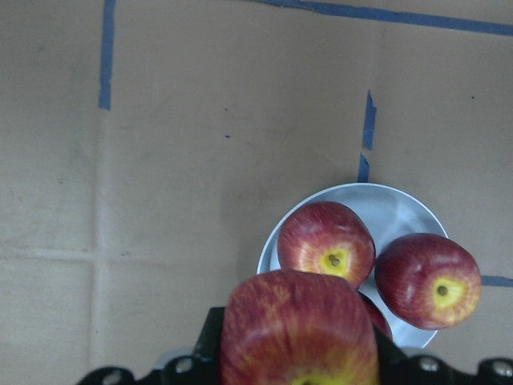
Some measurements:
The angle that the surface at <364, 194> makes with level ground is 31 degrees.
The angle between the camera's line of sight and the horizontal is 82 degrees.
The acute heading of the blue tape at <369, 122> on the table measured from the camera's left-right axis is 86 degrees.
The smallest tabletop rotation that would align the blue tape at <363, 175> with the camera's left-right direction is 89 degrees.
